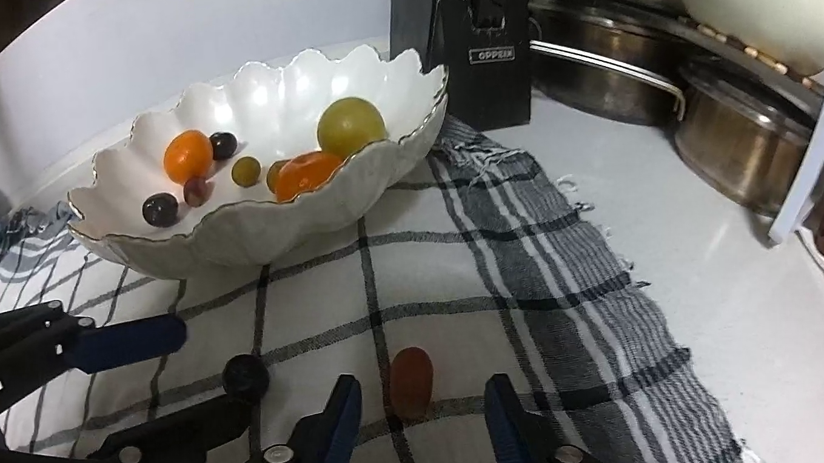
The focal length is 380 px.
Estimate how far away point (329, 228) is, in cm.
18.1
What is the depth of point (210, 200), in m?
0.246
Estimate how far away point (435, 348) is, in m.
0.162
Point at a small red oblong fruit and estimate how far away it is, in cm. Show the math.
Location: (412, 382)
Endpoints: (411, 346), (411, 422)
Size in pixels = 422 - 346 = 76 px
Actual size: about 3.0 cm
Distance = focal length * actual size / size in pixels = 380 * 3.0 / 76 = 15.0 cm
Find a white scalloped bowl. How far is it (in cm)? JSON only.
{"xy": [357, 66], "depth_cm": 29.5}
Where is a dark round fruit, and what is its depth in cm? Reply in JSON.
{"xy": [245, 379], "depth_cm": 14.3}
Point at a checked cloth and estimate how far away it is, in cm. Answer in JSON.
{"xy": [569, 291], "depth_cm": 17.9}
